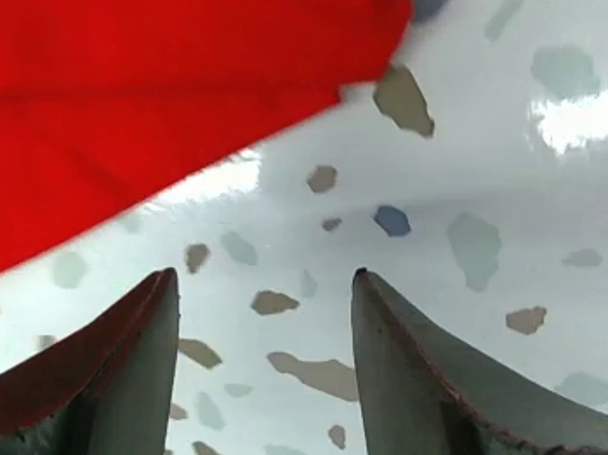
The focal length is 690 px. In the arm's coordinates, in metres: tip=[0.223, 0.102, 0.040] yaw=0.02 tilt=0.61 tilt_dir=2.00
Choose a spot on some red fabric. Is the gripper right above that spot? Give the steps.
Red fabric: at (6, 4)
Spot straight below the gripper: (299, 234)
Offset right in the image ~ -0.073 m
Offset up in the image ~ 0.058 m
Image right, in the arm's axes = (cos(yaw), sin(yaw)) = (cos(0.02), sin(0.02)) = (1.000, 0.020)
Image up, in the arm's axes = (-sin(yaw), cos(yaw)) = (-0.020, 1.000)
Move = offset right * image right + offset up * image up = -0.073 * (1.000, 0.020) + 0.058 * (-0.020, 1.000) = (-0.074, 0.057) m
New position = tip + move = (0.223, 0.102) + (-0.074, 0.057) = (0.149, 0.159) m
Distance to move = sqrt((-0.074)**2 + 0.057**2) = 0.093 m
Lined up (within 0.02 m)? 0.093 >= 0.02, so no
